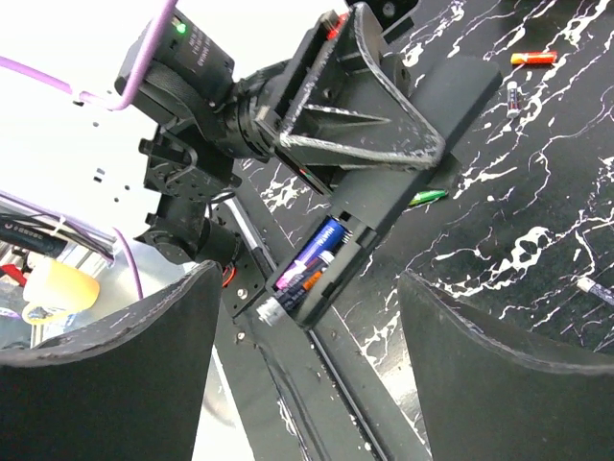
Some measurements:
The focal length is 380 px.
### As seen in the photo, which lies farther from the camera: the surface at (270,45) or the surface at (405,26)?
surface at (270,45)

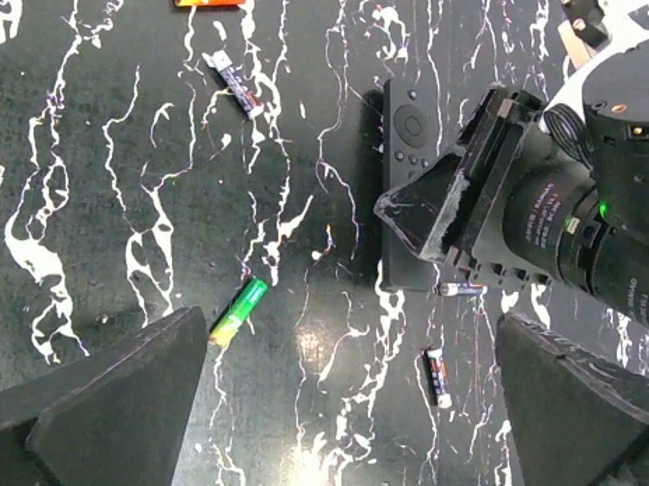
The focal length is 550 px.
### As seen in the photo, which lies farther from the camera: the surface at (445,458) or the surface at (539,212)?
surface at (445,458)

